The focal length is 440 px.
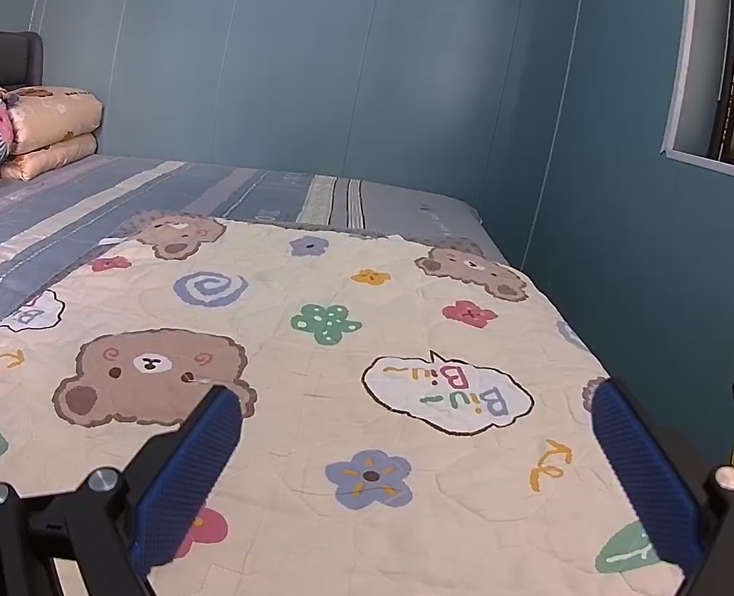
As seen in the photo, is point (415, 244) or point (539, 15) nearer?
point (415, 244)

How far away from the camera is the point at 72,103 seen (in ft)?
4.62

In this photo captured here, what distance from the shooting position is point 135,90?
1.66 metres

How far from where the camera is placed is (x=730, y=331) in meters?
0.67

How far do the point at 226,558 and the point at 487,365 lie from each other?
15.77 inches

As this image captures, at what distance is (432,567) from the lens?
28.4 cm

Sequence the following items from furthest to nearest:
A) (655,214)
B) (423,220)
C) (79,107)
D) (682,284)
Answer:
(79,107) → (423,220) → (655,214) → (682,284)

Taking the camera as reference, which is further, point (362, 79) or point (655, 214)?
point (362, 79)

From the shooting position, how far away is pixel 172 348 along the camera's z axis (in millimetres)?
502

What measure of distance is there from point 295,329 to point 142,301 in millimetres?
233

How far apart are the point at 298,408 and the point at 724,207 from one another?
3.063 feet

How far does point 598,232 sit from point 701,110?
53.9 centimetres

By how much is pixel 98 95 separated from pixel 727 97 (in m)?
2.51

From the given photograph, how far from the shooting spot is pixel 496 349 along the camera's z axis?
1.933 ft

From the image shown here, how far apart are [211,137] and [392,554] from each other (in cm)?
185.4

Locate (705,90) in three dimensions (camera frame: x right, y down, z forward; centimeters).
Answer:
(92.8, -56.7, 84.2)

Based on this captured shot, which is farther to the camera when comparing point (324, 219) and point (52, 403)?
point (324, 219)

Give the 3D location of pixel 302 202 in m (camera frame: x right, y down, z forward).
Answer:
(-0.211, -0.304, 1.373)

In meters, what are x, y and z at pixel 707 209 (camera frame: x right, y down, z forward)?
(0.771, -0.189, 0.764)

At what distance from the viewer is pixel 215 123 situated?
1.73m

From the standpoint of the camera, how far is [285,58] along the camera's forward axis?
161.2 centimetres

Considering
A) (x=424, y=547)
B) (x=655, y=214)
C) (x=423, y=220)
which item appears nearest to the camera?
(x=424, y=547)

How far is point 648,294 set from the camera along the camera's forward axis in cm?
98.6
